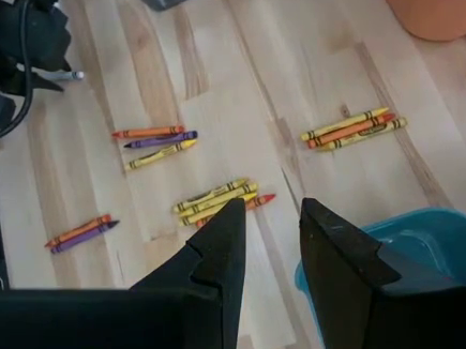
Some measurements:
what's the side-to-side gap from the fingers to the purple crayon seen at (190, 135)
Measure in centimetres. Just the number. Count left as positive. +7.5
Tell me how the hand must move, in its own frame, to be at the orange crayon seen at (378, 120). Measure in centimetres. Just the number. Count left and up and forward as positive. (-12.3, -3.1, +24.7)
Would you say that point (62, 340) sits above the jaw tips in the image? no
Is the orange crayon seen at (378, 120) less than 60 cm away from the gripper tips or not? yes
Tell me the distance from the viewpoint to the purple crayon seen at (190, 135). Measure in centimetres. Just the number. 39.7
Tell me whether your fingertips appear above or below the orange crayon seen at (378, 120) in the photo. below
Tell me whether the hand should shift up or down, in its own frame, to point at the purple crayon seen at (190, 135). down
